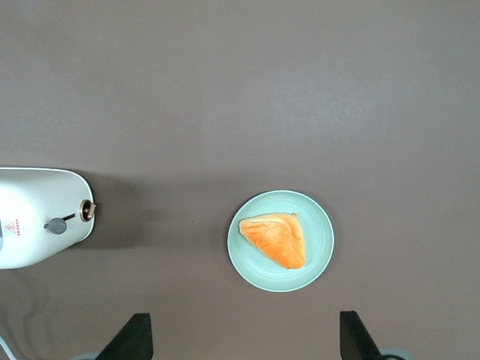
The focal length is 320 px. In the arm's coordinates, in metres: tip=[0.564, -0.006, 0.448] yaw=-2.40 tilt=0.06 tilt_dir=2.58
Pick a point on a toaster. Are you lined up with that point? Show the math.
Toaster: at (33, 217)
Going straight down, the gripper lands at: (260, 183)
Offset right in the image ≈ -0.316 m
Offset up in the image ≈ -0.019 m
Image right, in the arm's axes = (cos(yaw), sin(yaw)) = (cos(-2.40), sin(-2.40)) = (-0.737, -0.675)
Image up, in the arm's axes = (-sin(yaw), cos(yaw)) = (0.675, -0.737)
Move = offset right × image right + offset up × image up = -0.316 × (-0.737, -0.675) + (-0.019) × (0.675, -0.737) = (0.220, 0.227) m
New position = tip + move = (0.564, -0.006) + (0.220, 0.227) = (0.784, 0.221) m
Length of the move = √(0.220² + 0.227²) = 0.316 m
Lined up (within 0.02 m)? 0.316 ≥ 0.02, so no
